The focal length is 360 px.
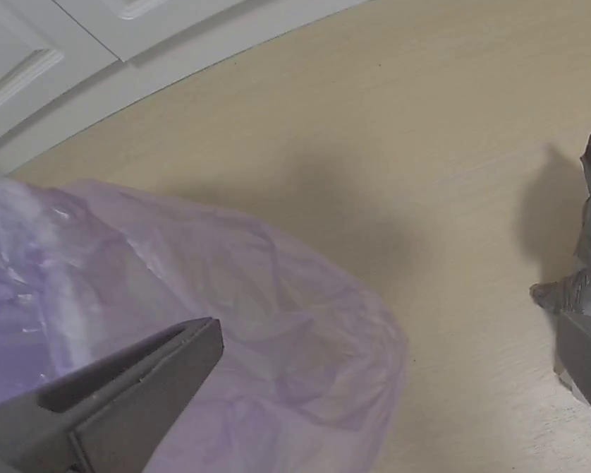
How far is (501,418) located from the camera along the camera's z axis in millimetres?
258

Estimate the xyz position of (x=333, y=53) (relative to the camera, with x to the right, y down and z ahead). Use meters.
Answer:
(0.039, -0.211, 0.391)

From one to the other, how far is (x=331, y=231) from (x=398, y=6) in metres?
0.281

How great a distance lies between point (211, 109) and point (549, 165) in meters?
0.392

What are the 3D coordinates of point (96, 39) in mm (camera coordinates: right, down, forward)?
(-252, -217, 383)

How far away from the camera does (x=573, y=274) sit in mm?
224

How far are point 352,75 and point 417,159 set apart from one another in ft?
0.422

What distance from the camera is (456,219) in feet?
0.988

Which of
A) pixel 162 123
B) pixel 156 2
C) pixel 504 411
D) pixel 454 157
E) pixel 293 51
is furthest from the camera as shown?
pixel 162 123

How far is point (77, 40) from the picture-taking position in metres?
0.378

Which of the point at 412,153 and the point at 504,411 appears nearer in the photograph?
the point at 504,411

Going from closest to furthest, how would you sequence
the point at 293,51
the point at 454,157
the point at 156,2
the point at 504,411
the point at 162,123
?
the point at 504,411 < the point at 454,157 < the point at 156,2 < the point at 293,51 < the point at 162,123

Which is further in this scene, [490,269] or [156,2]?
[156,2]

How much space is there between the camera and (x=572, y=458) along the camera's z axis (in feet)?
0.742

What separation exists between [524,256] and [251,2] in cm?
39.2

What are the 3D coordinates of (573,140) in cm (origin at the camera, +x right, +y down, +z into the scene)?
(25.1, -7.7, 26.3)

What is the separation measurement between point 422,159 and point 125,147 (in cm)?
40.8

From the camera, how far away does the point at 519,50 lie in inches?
11.68

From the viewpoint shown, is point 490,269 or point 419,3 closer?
point 490,269

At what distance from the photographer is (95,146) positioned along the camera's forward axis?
21.09 inches

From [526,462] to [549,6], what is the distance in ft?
1.493

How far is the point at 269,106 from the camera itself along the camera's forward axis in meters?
0.412

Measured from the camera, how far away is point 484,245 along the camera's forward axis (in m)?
0.287
